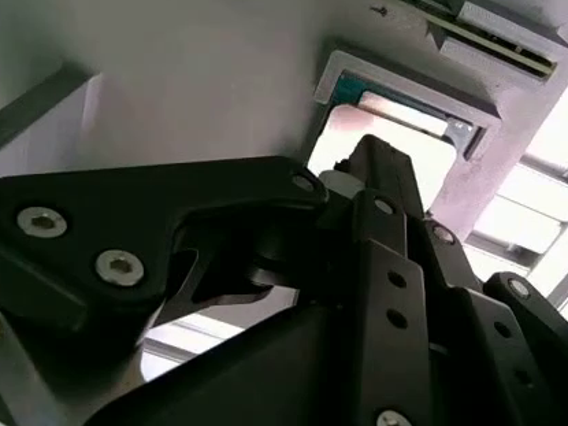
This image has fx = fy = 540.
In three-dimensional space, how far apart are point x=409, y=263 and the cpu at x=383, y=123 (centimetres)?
7.3cm

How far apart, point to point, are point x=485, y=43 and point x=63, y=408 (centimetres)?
12.2cm

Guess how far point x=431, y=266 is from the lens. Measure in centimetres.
11.4cm

